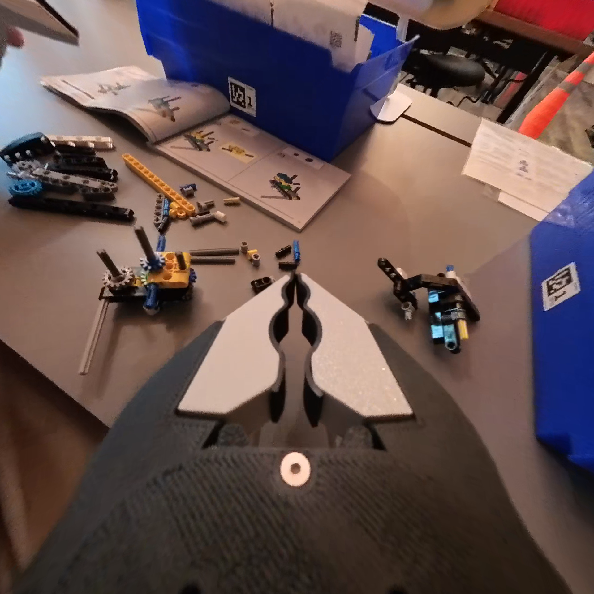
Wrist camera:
Would the spot at column 58, row 374 be more than 4 inches from the camera in this shot?
Yes.

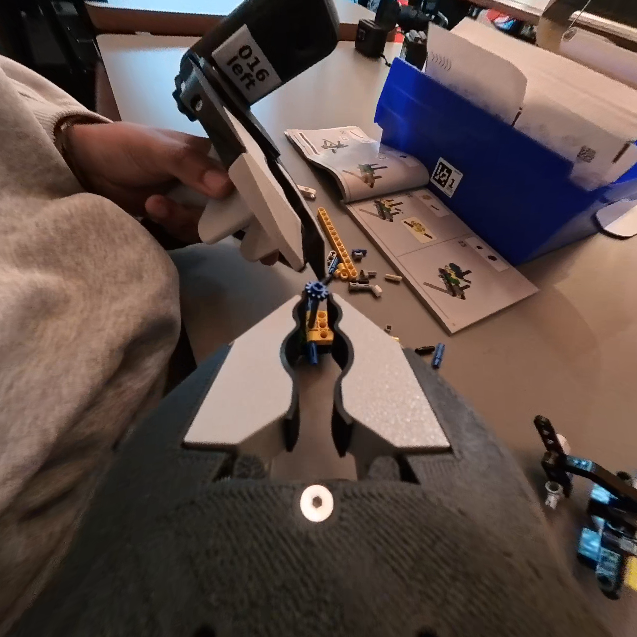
Would the spot at column 49, row 536 be more than 3 inches from the camera in this shot?
Yes.

